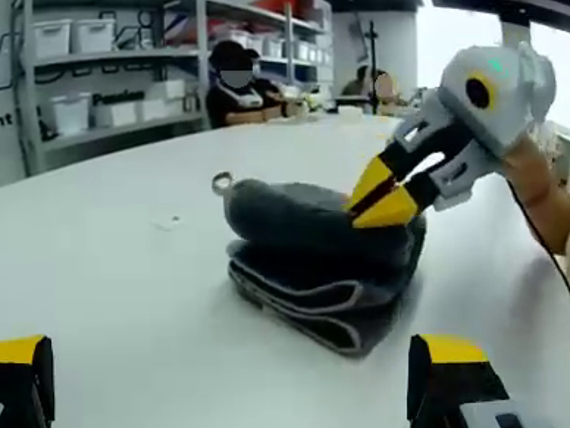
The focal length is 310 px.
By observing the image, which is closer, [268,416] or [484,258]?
[268,416]

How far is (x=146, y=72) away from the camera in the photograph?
2584 millimetres

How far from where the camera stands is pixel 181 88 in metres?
2.37

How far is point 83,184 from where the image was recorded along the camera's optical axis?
0.62 meters

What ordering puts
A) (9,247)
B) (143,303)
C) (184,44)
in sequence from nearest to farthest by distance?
1. (143,303)
2. (9,247)
3. (184,44)

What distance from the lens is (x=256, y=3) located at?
3.79 m

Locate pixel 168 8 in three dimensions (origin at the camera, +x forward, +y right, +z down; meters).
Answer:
(2.520, -1.103, -2.116)

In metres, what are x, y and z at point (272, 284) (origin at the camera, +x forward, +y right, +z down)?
(0.266, -0.010, 0.061)

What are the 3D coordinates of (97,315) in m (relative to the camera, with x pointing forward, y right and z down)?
(0.250, -0.176, 0.101)

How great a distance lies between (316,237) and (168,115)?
241.1cm

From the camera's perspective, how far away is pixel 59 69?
1.83m

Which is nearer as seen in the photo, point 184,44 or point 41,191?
point 41,191

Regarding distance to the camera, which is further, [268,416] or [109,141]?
[109,141]

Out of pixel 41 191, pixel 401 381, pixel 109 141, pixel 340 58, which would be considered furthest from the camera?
pixel 340 58

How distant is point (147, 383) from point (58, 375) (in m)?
0.08

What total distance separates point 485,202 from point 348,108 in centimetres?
112.9

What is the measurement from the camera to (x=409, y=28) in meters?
5.03

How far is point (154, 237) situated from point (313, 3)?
5.50 metres

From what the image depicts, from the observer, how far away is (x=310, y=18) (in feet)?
15.06

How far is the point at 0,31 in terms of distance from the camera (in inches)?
49.95

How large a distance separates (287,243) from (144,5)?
308.4 centimetres

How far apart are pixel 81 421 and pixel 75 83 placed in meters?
2.74

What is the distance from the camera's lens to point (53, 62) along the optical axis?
1.35 meters
